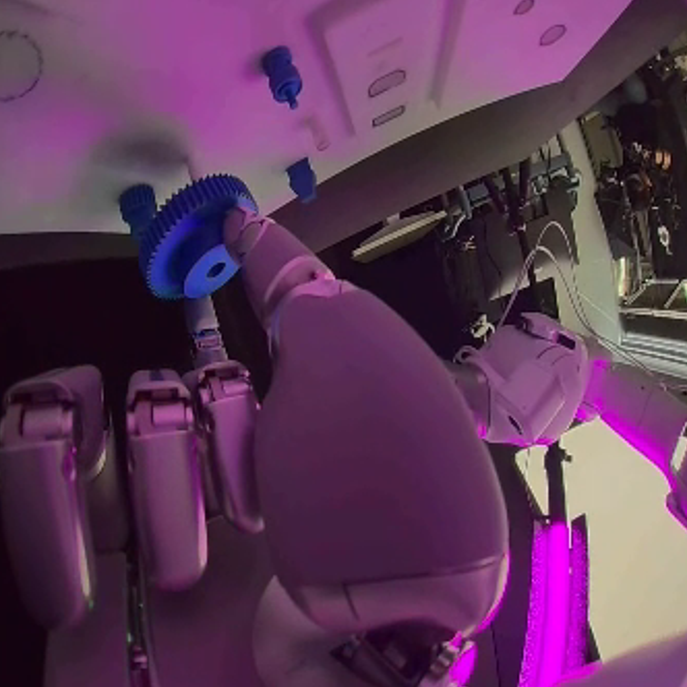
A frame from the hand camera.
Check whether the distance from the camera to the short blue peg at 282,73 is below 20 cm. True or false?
true

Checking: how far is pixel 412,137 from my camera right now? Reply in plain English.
Measured from the camera, pixel 412,137 is 24.9 cm away.

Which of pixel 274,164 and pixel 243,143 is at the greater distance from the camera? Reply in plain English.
Of pixel 274,164 and pixel 243,143, the camera is farther from pixel 274,164.

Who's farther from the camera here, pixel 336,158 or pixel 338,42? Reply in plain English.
Ranking pixel 336,158 and pixel 338,42 by depth, the farther comes out as pixel 336,158.

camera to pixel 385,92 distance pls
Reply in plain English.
The distance between the lens and pixel 385,92 is 14.3 cm.

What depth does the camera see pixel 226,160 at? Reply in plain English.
The depth of pixel 226,160 is 15.0 cm.

